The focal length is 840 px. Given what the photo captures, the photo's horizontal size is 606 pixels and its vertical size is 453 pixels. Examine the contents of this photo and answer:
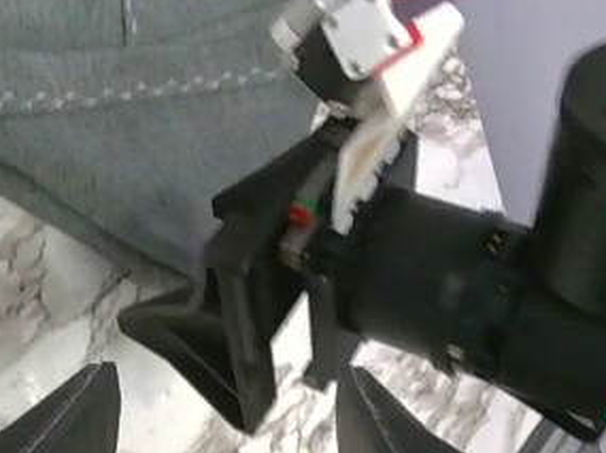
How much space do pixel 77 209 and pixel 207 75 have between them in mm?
125

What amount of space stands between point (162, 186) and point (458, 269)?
0.593ft

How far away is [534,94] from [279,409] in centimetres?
36.0

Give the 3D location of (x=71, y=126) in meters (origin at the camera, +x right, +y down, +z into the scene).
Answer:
(-0.101, -0.043, 0.362)

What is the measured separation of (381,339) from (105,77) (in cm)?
18.3

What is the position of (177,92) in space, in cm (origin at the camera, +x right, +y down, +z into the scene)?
(-6.5, -6.8, 42.9)

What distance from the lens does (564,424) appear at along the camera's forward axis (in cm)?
29.2

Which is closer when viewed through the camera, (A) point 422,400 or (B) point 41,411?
(B) point 41,411

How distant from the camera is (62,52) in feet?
1.187

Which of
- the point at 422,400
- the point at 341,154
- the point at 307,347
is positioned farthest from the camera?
the point at 422,400

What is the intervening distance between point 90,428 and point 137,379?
0.291 meters

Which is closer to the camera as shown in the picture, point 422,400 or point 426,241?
point 426,241

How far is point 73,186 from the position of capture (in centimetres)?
36.0

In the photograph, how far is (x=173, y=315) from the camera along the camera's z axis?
31.9cm

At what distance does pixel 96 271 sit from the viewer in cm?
39.3

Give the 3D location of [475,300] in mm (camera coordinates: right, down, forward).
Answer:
(56, 24, 273)

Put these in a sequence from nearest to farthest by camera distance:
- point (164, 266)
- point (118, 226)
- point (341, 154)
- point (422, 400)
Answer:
1. point (341, 154)
2. point (118, 226)
3. point (164, 266)
4. point (422, 400)

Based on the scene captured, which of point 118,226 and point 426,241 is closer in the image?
point 426,241

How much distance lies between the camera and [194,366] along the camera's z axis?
0.336 meters

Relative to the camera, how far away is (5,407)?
35.0 cm

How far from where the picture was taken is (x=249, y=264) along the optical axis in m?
0.250

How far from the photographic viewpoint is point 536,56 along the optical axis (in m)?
0.678

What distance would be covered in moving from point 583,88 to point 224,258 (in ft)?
0.362
